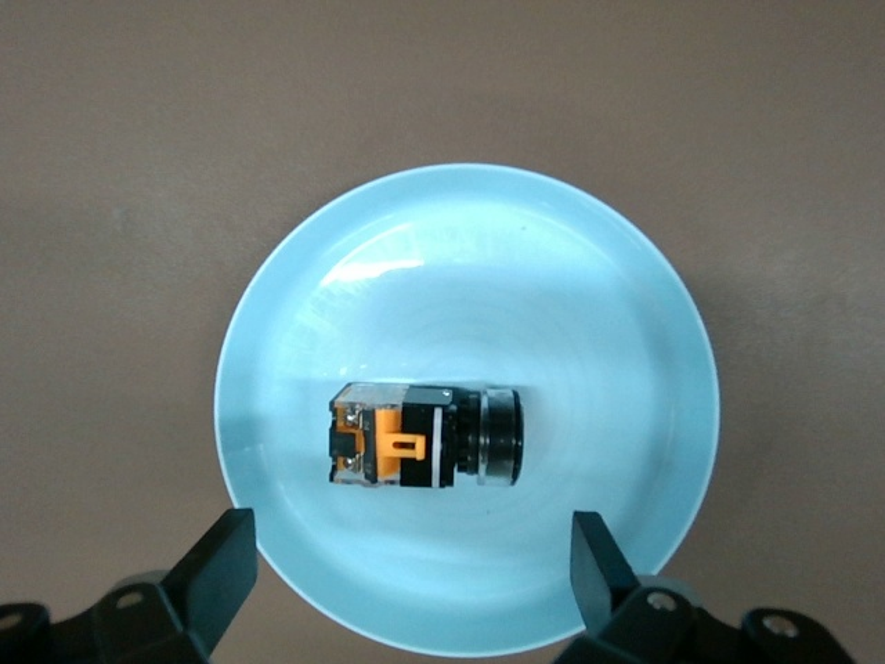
the light blue plate at 462,273 side-to-side offset from the gripper axis:
Right: 0.6 inches.
Up/down (gripper camera) from the gripper's centerline to the light blue plate at 462,273:
Up.
